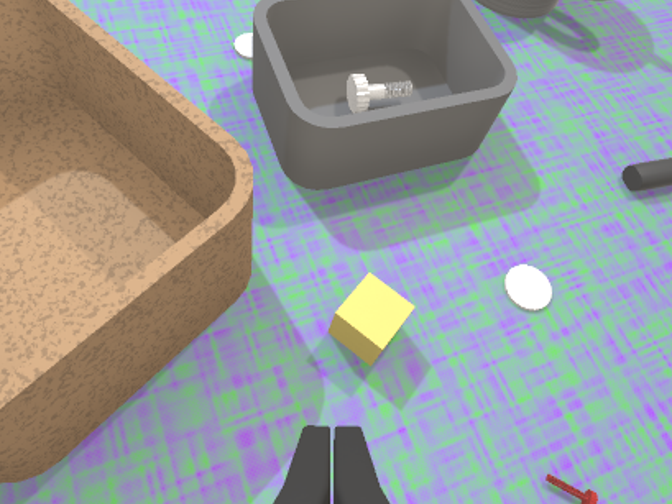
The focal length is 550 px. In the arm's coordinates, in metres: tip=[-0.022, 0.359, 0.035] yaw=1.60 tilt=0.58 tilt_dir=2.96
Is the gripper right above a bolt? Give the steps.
Bolt: at (585, 496)
Going straight down, the gripper lands at: (295, 500)
Offset right in the image: about 0.110 m
Offset up in the image: about 0.003 m
Image right, in the arm's axes = (cos(yaw), sin(yaw)) = (cos(1.60), sin(1.60)) = (-0.029, 1.000)
Image up, in the arm's axes = (-sin(yaw), cos(yaw)) = (-1.000, -0.029)
Move = offset right * image right + offset up * image up = 0.110 * (-0.029, 1.000) + 0.003 * (-1.000, -0.029) = (-0.006, 0.110) m
Goal = tip + move = (-0.022, 0.359) + (-0.006, 0.110) = (-0.028, 0.469) m
Distance to move = sqrt((-0.006)^2 + 0.110^2) = 0.110 m
Lined up (within 0.02 m)? 0.110 >= 0.02, so no
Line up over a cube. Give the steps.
Cube: at (370, 319)
Going straight down, the gripper lands at: (295, 500)
Offset right in the image: about 0.025 m
Offset up in the image: about 0.062 m
Image right, in the arm's axes = (cos(yaw), sin(yaw)) = (cos(1.60), sin(1.60)) = (-0.029, 1.000)
Image up, in the arm's axes = (-sin(yaw), cos(yaw)) = (-1.000, -0.029)
Move = offset right * image right + offset up * image up = 0.025 * (-0.029, 1.000) + 0.062 * (-1.000, -0.029) = (-0.063, 0.023) m
Goal = tip + move = (-0.022, 0.359) + (-0.063, 0.023) = (-0.085, 0.382) m
Distance to move = sqrt((-0.063)^2 + 0.023^2) = 0.067 m
Lined up to begin with (within 0.02 m)? 0.067 >= 0.02, so no
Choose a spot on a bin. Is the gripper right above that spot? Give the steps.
Bin: at (5, 225)
Going straight down, the gripper lands at: (295, 500)
Offset right in the image: about -0.125 m
Offset up in the image: about 0.103 m
Image right, in the arm's axes = (cos(yaw), sin(yaw)) = (cos(1.60), sin(1.60)) = (-0.029, 1.000)
Image up, in the arm's axes = (-sin(yaw), cos(yaw)) = (-1.000, -0.029)
Move = offset right * image right + offset up * image up = -0.125 * (-0.029, 1.000) + 0.103 * (-1.000, -0.029) = (-0.099, -0.128) m
Goal = tip + move = (-0.022, 0.359) + (-0.099, -0.128) = (-0.121, 0.231) m
Distance to move = sqrt((-0.099)^2 + (-0.128)^2) = 0.162 m
Lined up (within 0.02 m)? 0.162 >= 0.02, so no
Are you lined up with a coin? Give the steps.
Coin: at (528, 288)
Going straight down, the gripper lands at: (295, 500)
Offset right in the image: about 0.104 m
Offset up in the image: about 0.090 m
Image right, in the arm's axes = (cos(yaw), sin(yaw)) = (cos(1.60), sin(1.60)) = (-0.029, 1.000)
Image up, in the arm's axes = (-sin(yaw), cos(yaw)) = (-1.000, -0.029)
Move = offset right * image right + offset up * image up = 0.104 * (-0.029, 1.000) + 0.090 * (-1.000, -0.029) = (-0.093, 0.101) m
Goal = tip + move = (-0.022, 0.359) + (-0.093, 0.101) = (-0.115, 0.460) m
Distance to move = sqrt((-0.093)^2 + 0.101^2) = 0.137 m
Lined up (within 0.02 m)? 0.137 >= 0.02, so no
